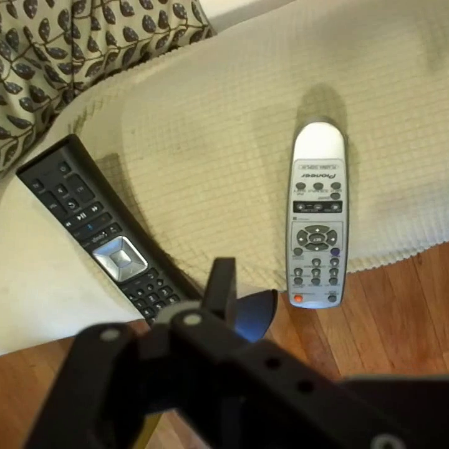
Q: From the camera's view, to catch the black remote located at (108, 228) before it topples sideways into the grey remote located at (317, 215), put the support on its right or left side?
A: Right
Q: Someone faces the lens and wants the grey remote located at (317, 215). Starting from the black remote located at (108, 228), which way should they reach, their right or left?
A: Left
